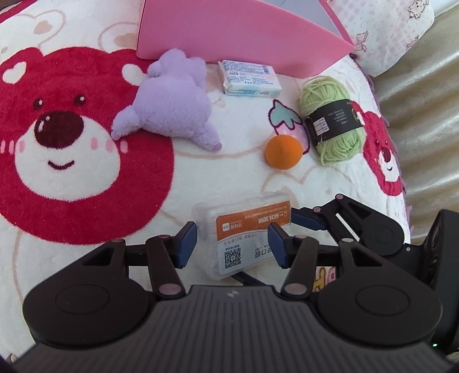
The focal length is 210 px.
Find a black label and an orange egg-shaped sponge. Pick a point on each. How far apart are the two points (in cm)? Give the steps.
Black label: pixel (329, 117), depth ≈ 24.5 cm
Orange egg-shaped sponge: pixel (283, 151), depth ≈ 22.2 cm
Gap across the image ≈ 8.5 cm
Depth gap = 24.5 - 22.2 = 2.3 cm
Straight-line distance = sqrt(gap across the image^2 + depth gap^2) = sqrt(8.5^2 + 2.3^2) = 8.8 cm
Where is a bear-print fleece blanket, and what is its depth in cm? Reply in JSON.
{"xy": [229, 178], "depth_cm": 21.8}
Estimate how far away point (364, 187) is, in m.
0.319
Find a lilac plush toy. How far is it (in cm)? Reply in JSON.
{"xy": [171, 106], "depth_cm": 17.3}
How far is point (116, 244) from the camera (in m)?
0.085
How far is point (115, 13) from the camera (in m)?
0.194
